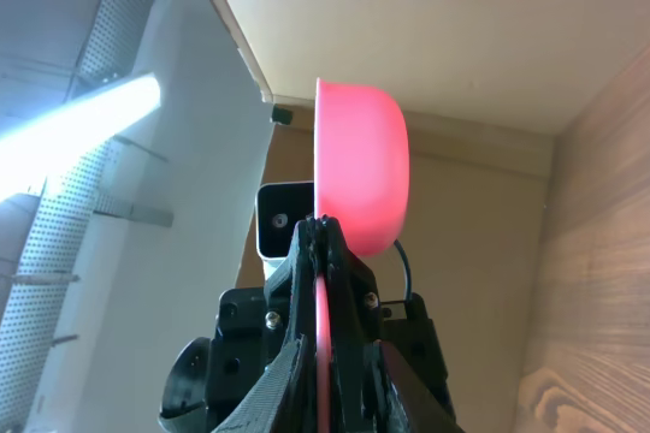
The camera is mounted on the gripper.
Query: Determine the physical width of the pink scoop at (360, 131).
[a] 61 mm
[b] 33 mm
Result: [b]
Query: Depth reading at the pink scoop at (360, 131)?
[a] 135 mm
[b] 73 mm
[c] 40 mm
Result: [a]
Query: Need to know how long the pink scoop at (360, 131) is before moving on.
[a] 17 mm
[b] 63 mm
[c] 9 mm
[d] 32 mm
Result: [b]
